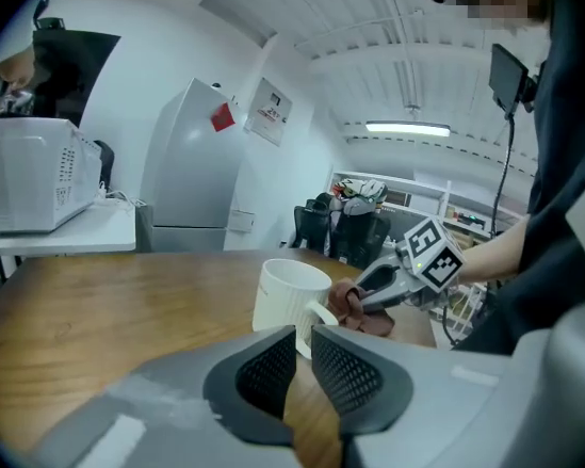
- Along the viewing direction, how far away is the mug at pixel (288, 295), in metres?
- The mug at pixel (288, 295) sits about 0.169 metres away.
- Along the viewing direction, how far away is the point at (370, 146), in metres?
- The point at (370, 146) sits about 3.083 metres away.
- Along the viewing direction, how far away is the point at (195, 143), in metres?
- The point at (195, 143) sits about 0.788 metres away.
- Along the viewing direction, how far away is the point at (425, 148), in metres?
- The point at (425, 148) sits about 2.471 metres away.
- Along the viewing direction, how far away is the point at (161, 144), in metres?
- The point at (161, 144) sits about 0.718 metres away.
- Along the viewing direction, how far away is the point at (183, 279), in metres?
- The point at (183, 279) sits about 0.275 metres away.
